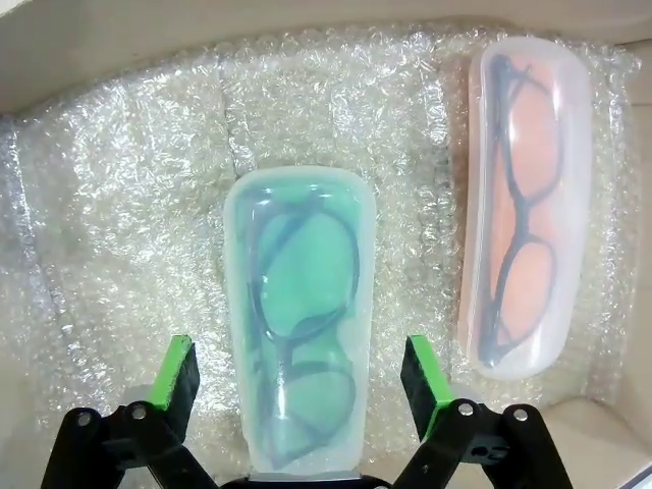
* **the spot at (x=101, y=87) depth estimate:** 12.9 cm
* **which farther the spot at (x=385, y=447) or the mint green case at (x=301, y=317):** the spot at (x=385, y=447)
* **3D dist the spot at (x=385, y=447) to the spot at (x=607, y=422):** 15.9 cm
